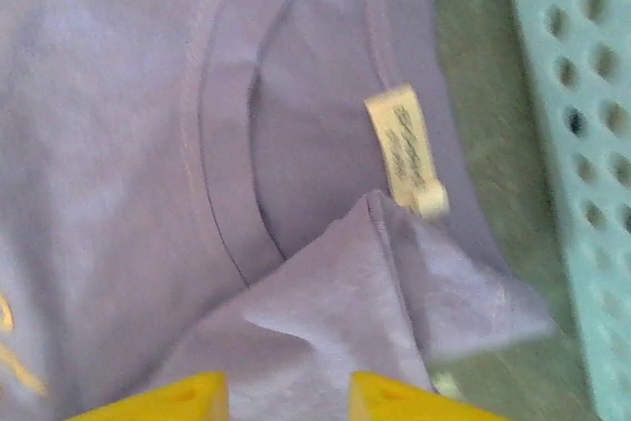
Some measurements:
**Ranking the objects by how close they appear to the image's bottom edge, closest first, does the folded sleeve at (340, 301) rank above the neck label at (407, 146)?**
yes

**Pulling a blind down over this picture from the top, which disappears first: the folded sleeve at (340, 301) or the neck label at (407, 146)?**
the neck label

